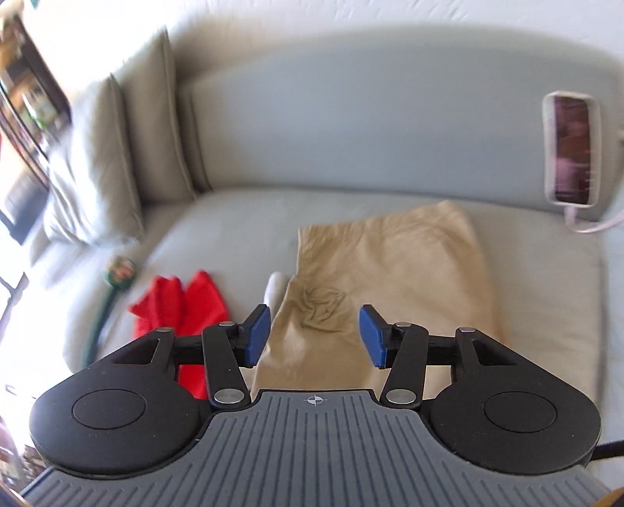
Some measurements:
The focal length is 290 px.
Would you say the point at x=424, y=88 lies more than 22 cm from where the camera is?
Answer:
yes
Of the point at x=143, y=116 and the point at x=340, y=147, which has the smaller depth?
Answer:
point at x=340, y=147
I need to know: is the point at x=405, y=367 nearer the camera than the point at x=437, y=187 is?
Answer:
yes
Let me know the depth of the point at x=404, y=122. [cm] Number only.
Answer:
41.0
